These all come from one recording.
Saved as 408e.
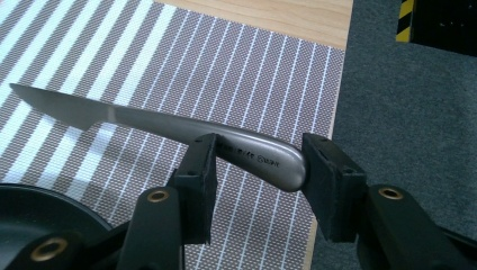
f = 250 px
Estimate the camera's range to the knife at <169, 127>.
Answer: 12.9 cm
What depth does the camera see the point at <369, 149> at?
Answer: 85.4 cm
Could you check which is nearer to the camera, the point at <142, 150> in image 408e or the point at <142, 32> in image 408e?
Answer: the point at <142, 150> in image 408e
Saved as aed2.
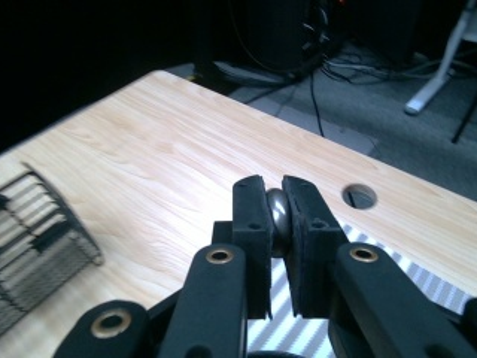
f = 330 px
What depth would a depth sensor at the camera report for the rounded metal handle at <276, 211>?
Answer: 9.3 cm
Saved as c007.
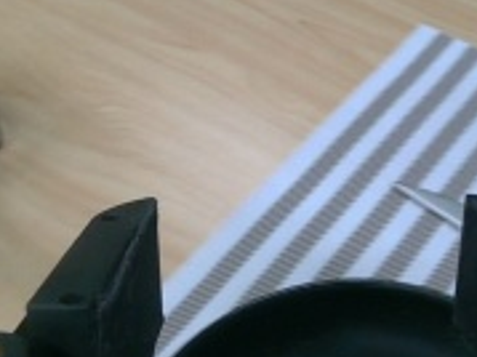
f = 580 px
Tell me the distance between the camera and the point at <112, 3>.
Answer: 44.6 cm
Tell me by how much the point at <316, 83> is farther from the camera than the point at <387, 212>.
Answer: 6.2 cm
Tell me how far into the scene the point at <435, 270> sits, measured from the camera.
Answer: 28.8 cm
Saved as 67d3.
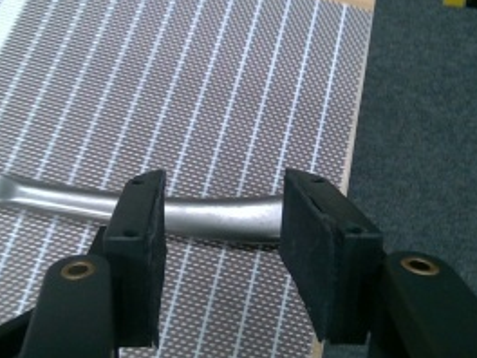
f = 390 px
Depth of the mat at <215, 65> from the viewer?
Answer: 16.8 cm
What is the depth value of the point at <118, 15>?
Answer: 16.9 cm
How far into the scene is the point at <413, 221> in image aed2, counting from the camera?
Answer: 43.0 cm
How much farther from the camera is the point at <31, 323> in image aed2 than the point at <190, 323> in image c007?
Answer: 8.9 cm
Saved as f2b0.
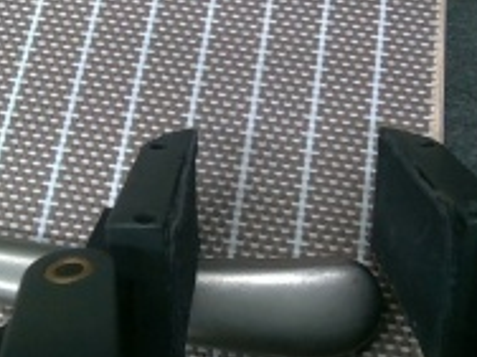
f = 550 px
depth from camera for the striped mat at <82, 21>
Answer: 12.1 cm
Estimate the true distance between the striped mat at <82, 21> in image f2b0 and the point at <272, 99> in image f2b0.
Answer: 4.6 cm
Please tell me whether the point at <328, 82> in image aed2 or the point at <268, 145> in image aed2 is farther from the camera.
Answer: the point at <328, 82> in image aed2
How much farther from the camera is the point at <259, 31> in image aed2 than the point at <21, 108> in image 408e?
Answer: 145.5 cm
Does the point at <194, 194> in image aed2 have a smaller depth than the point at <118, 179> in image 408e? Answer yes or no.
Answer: no
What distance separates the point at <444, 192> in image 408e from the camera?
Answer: 80.7 cm
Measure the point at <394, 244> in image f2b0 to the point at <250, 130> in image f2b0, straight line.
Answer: 4.2 cm
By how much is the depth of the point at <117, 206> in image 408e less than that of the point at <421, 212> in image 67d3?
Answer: 71.1 cm
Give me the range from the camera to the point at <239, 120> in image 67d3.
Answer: 16.3 cm
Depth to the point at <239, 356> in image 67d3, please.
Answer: 13.7 cm
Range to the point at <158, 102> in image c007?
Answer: 38.0 cm
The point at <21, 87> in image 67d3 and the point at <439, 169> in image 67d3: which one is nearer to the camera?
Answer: the point at <21, 87> in image 67d3
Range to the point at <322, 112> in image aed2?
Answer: 167.2 cm
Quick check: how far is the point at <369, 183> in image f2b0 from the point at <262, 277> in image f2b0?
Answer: 3.7 cm
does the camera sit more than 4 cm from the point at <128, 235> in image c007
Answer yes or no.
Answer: yes
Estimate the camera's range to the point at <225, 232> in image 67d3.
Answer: 14.5 cm
